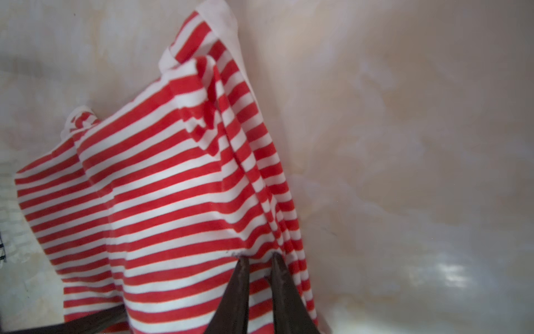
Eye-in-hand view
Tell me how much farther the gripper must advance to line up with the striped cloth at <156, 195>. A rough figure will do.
3 cm

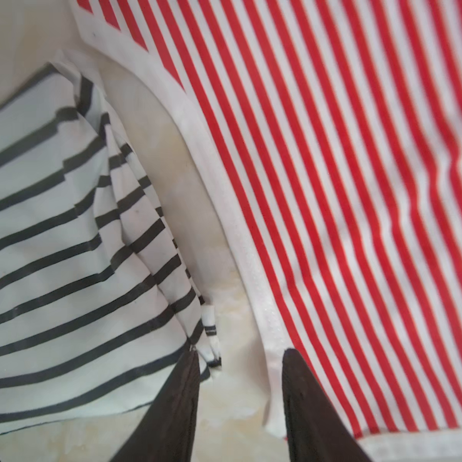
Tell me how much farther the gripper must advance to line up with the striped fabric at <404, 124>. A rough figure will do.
6 cm

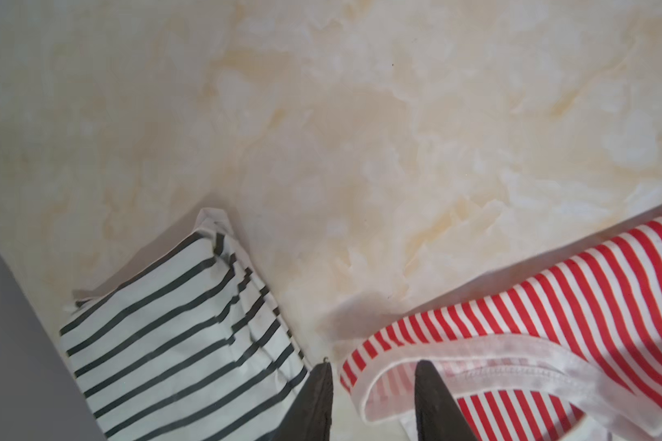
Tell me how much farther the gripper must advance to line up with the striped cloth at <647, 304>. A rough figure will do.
6 cm

